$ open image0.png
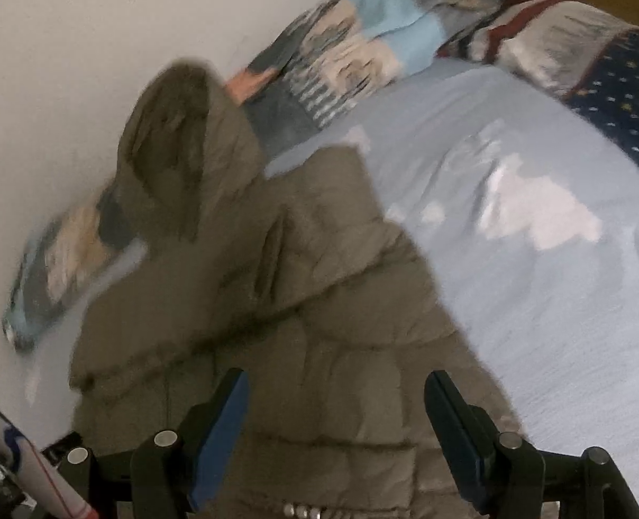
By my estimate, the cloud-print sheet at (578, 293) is 192mm from the camera.
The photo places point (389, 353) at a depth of 205mm.
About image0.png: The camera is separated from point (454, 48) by 556mm.
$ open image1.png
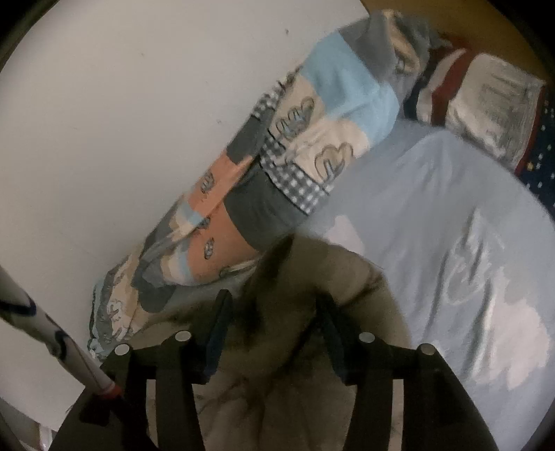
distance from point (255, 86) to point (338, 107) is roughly 494mm
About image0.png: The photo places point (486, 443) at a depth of 65mm.
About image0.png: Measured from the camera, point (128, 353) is 308mm away.
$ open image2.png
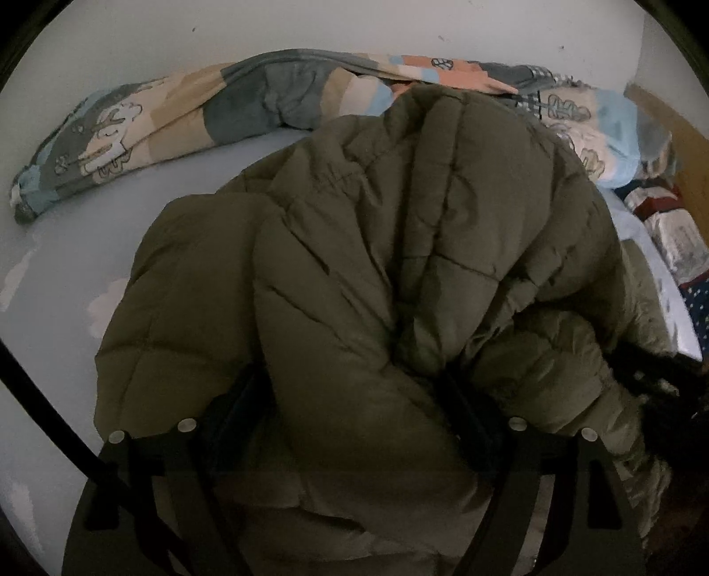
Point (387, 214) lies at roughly 98mm from the camera.
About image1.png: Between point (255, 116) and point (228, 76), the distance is 342mm.
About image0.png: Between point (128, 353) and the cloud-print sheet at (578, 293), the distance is 439mm.
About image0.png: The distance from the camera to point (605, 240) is 204mm.
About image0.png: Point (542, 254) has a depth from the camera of 228mm.
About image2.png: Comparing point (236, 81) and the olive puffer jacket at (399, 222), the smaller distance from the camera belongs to the olive puffer jacket at (399, 222).
